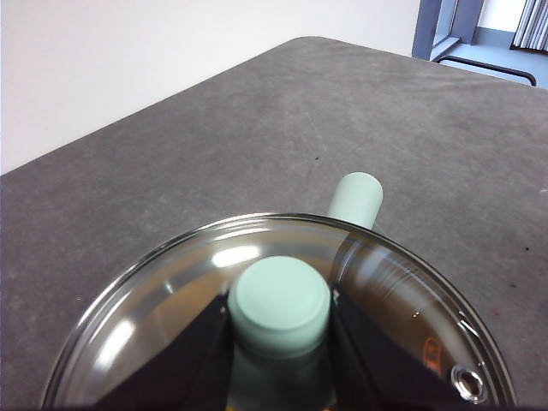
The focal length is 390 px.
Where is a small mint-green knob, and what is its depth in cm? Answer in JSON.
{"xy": [278, 299], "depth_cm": 10.8}
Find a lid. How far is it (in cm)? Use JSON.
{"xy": [143, 310], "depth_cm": 16.0}
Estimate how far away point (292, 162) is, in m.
0.495
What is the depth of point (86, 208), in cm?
43.4
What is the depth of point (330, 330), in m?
0.100
